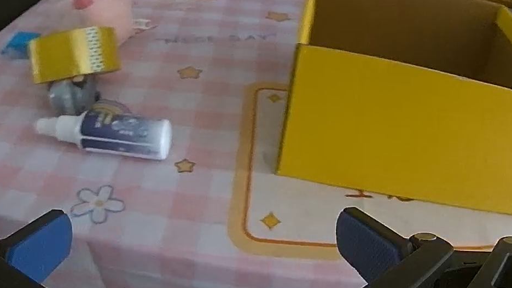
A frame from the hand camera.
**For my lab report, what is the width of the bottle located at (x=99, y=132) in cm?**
3.4 centimeters.

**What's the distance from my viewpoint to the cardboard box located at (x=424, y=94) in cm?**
24.4 centimeters.

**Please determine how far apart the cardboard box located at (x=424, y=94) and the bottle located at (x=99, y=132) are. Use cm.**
24.3 centimeters.

